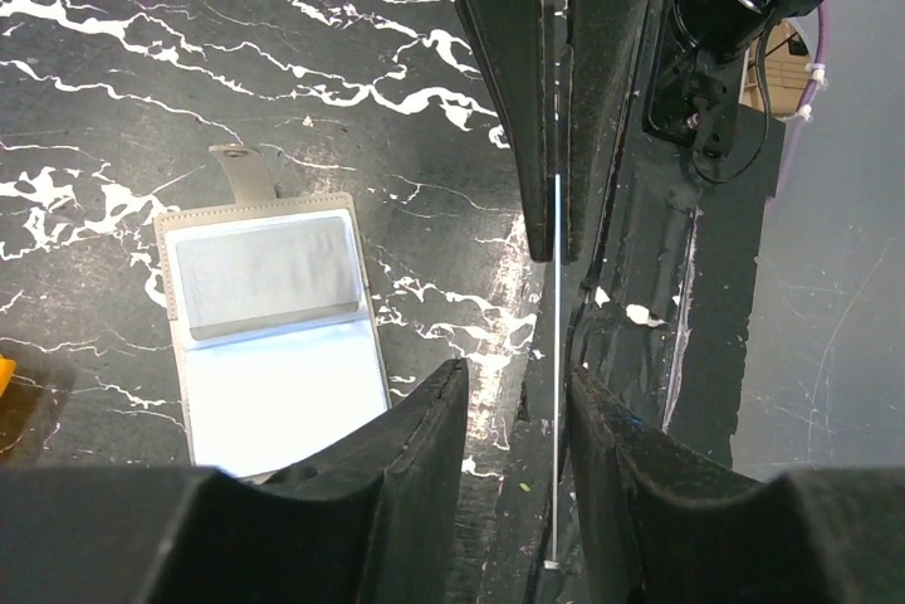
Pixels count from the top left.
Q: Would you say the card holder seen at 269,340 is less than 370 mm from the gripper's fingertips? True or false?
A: True.
